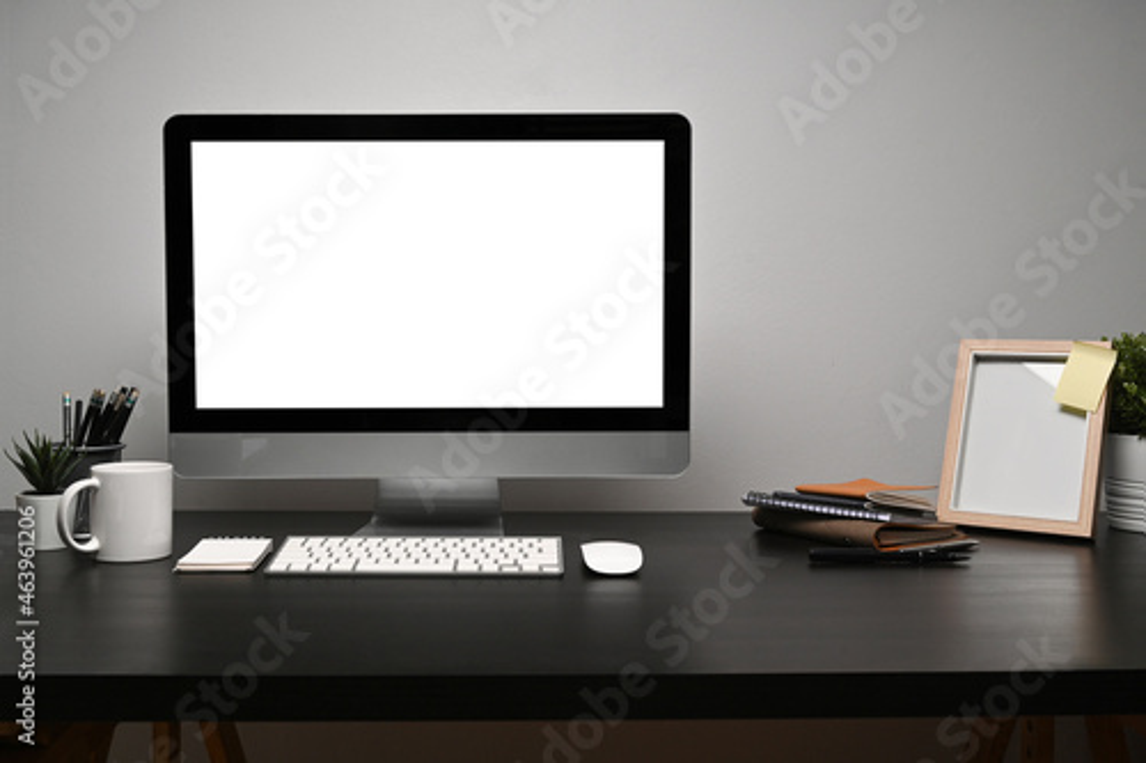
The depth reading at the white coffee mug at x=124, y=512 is 1.09 m.
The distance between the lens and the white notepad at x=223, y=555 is 1.08 m.
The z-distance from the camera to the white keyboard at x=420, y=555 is 1.07 m.
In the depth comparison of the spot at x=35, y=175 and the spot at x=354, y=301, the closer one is the spot at x=354, y=301.
